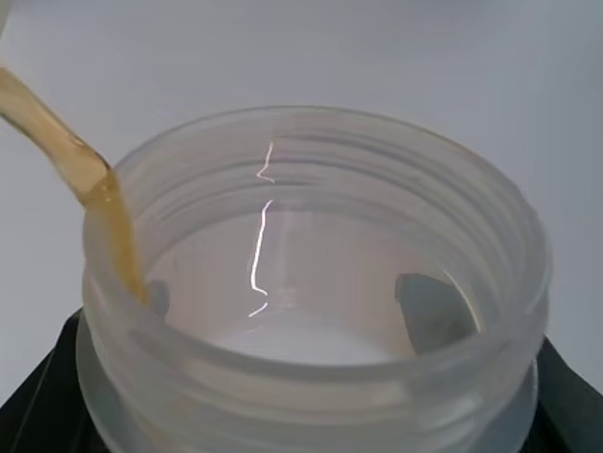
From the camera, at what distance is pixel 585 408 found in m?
0.07

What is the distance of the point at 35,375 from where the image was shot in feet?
0.21

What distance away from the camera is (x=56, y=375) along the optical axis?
65mm

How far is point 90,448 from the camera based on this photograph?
59 millimetres

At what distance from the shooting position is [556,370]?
75mm

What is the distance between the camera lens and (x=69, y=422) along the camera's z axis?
60 millimetres
